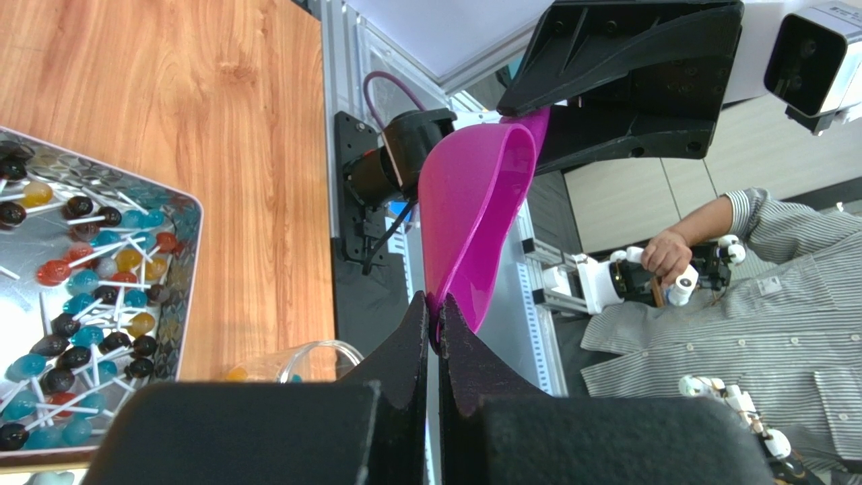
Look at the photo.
What is the Euclidean distance from the gripper fingertips to the metal tray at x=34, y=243? [millimetres] Leave out the unit.
Answer: 285
